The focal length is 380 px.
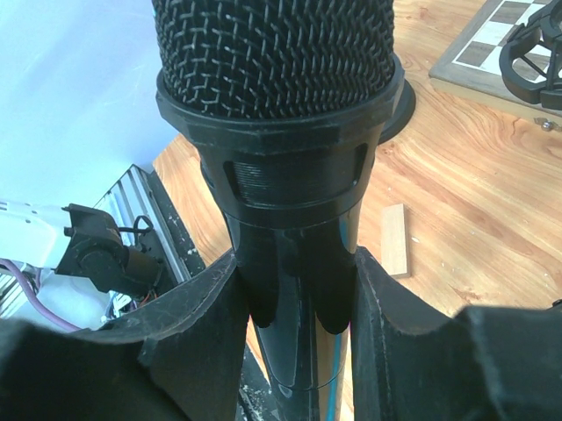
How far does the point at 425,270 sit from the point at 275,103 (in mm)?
320

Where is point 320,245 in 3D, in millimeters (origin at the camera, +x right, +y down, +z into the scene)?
(10, 9, 97)

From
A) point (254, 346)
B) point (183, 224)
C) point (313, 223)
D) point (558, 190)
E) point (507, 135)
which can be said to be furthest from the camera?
point (183, 224)

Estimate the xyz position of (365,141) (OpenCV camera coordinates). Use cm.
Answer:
(1.8, -1.4, 7.8)

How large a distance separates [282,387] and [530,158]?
323 millimetres

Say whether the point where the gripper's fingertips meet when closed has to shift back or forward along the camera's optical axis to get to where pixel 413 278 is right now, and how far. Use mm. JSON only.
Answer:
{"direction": "forward", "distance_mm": 202}

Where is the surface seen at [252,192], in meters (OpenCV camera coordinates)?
(-0.006, -0.004, 0.083)

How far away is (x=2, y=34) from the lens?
0.586 m

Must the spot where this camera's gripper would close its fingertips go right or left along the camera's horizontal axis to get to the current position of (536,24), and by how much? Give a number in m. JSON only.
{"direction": "right", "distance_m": 0.135}

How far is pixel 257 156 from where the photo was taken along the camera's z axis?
74 mm

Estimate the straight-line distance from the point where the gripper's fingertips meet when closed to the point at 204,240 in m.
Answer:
0.424

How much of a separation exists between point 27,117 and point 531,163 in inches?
29.22

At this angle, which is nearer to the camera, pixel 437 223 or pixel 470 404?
pixel 470 404

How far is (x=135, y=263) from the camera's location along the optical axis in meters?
0.520

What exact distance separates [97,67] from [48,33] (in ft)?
0.258

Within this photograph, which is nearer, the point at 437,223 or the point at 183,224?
the point at 437,223

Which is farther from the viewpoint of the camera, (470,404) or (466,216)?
(466,216)

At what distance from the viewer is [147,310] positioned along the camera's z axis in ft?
0.279

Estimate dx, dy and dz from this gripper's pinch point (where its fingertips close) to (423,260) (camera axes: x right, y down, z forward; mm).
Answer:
(132, 31, 204)

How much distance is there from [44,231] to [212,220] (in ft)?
0.678

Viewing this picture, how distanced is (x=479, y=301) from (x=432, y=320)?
0.281m

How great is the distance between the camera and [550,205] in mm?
307

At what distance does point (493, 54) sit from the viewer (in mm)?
379

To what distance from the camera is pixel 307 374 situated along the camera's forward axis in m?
0.135

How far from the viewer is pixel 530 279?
0.960 ft

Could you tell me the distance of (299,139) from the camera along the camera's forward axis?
7.1 centimetres

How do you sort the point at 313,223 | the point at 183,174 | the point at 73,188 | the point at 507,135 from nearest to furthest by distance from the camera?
1. the point at 313,223
2. the point at 507,135
3. the point at 183,174
4. the point at 73,188
